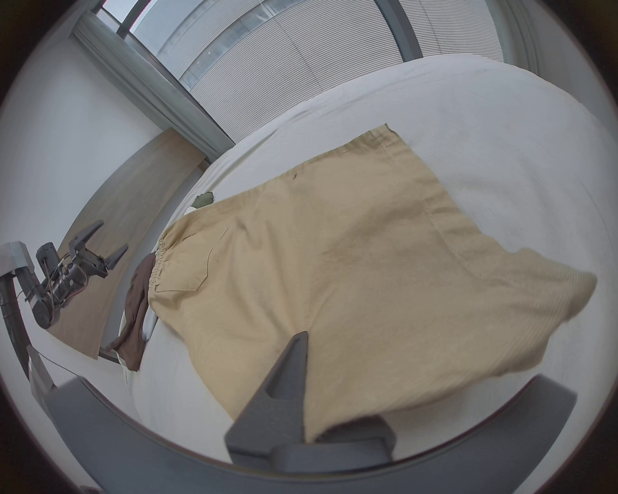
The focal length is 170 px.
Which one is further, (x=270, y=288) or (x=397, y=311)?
(x=270, y=288)

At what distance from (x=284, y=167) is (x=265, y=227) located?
17.2 cm

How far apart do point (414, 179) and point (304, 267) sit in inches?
4.00

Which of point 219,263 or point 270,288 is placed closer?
point 270,288

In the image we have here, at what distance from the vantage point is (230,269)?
15.8cm

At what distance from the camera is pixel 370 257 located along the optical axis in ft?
0.30

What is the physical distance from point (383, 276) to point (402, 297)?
14 millimetres

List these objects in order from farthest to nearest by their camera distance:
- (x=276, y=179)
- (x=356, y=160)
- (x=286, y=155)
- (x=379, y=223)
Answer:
1. (x=286, y=155)
2. (x=276, y=179)
3. (x=356, y=160)
4. (x=379, y=223)

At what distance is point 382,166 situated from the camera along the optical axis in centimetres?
12.7

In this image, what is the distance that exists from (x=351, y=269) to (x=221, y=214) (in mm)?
217

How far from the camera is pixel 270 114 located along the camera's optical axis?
3.123 ft

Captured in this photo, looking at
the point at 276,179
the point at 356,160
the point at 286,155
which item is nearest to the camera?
the point at 356,160

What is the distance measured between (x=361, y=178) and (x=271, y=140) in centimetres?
46.9

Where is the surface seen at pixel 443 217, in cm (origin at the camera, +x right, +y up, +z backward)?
(7.9, 1.8, -8.1)

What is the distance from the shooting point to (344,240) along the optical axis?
0.348 ft

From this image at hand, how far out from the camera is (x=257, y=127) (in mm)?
1025

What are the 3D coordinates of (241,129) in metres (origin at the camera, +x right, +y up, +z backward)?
(-0.496, 0.884, -1.036)

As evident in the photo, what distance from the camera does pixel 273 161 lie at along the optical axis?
0.33 metres

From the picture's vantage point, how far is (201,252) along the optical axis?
202 mm

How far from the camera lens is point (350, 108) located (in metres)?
0.30

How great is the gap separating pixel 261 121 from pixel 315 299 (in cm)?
133.2

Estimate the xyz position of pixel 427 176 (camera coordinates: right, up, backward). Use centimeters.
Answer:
(8.7, 5.3, -10.1)

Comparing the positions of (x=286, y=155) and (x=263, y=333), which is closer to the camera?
(x=263, y=333)
